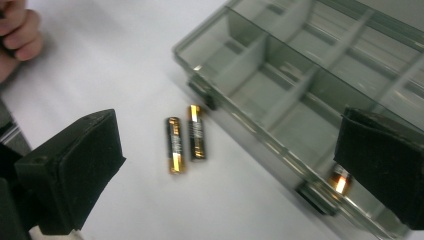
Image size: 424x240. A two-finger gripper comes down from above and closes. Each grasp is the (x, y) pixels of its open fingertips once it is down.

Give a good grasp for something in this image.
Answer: [[171, 104], [185, 193]]

